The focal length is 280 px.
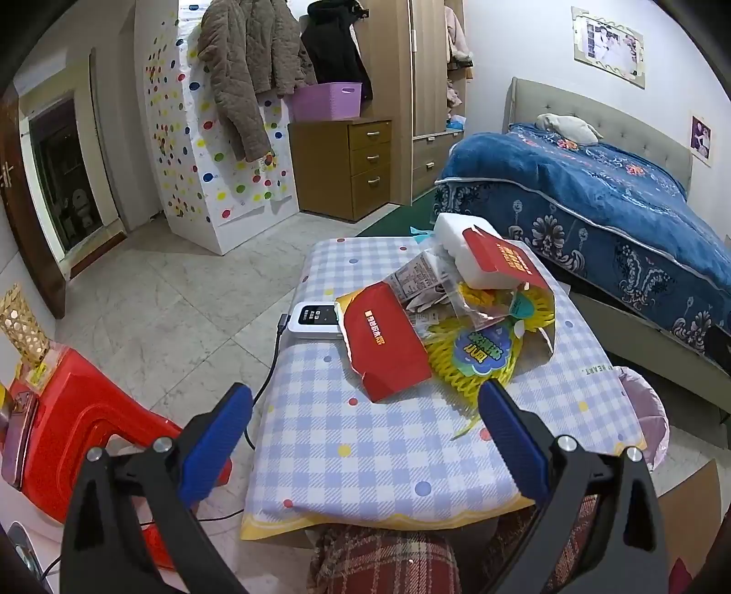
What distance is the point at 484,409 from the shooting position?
10.2 cm

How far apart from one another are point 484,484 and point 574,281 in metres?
0.66

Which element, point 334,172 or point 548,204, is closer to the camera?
point 548,204

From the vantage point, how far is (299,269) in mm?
1256

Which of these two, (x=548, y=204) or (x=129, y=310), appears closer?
(x=548, y=204)

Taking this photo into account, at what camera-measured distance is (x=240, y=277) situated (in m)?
1.24

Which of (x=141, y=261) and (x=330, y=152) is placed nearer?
(x=330, y=152)

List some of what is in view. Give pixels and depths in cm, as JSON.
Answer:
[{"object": "red packet", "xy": [385, 341], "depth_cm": 31.0}]

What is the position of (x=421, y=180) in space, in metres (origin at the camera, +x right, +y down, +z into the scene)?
(0.392, -0.879, 1.764)

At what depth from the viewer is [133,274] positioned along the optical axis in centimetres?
136.9

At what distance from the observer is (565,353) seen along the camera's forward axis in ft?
1.02

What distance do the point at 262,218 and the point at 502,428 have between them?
1.67m

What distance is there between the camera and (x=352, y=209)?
1524 millimetres

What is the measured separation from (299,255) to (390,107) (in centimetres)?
103.9

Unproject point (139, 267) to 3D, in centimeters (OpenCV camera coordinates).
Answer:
(-150.5, -27.7, 142.4)

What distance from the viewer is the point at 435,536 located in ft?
0.74

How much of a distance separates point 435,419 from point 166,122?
174.4 centimetres

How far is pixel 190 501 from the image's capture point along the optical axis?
53 millimetres
